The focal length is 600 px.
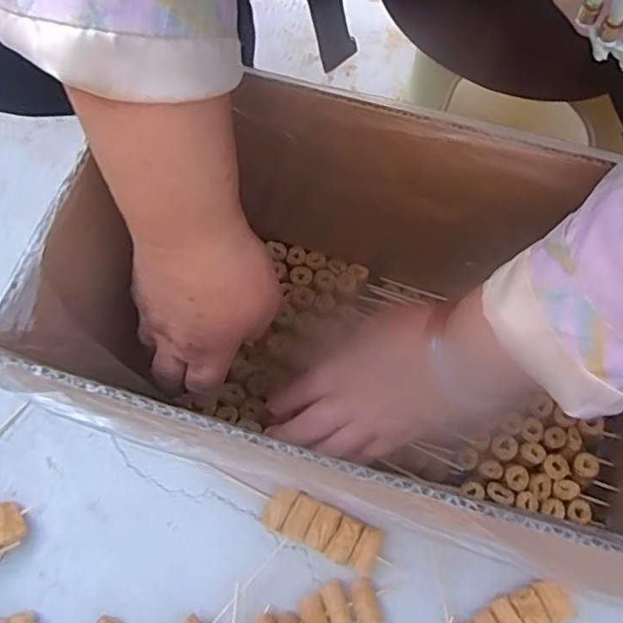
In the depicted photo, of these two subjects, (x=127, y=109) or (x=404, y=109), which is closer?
(x=127, y=109)

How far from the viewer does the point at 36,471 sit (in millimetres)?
625

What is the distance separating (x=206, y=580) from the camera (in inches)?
22.15

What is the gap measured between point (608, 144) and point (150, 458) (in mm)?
527

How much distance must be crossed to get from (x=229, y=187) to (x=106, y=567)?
0.428 metres

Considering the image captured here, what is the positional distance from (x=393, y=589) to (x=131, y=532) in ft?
0.785

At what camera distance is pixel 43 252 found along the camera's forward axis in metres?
0.306

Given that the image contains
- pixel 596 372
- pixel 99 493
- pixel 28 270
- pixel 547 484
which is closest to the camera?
pixel 596 372

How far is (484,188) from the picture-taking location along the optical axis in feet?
1.150

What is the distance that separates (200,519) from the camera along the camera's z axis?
0.585 meters

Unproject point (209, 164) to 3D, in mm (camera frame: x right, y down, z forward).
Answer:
(-44, -68, 276)

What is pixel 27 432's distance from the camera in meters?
0.634

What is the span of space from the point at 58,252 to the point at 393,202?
8.51 inches

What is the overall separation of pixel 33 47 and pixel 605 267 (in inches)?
9.76

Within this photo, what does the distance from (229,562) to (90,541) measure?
0.129 m

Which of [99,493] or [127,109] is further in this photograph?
[99,493]

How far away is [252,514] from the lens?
0.579 m

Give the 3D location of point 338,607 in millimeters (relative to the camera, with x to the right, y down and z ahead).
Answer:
(28, 246, 538)

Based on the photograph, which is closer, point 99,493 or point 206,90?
point 206,90

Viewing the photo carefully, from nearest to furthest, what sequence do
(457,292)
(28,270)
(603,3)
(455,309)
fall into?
(603,3)
(28,270)
(455,309)
(457,292)

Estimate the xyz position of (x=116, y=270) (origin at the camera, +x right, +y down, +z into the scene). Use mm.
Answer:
(-111, -27, 373)

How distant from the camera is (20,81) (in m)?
0.444

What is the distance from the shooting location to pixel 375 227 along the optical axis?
0.472 metres
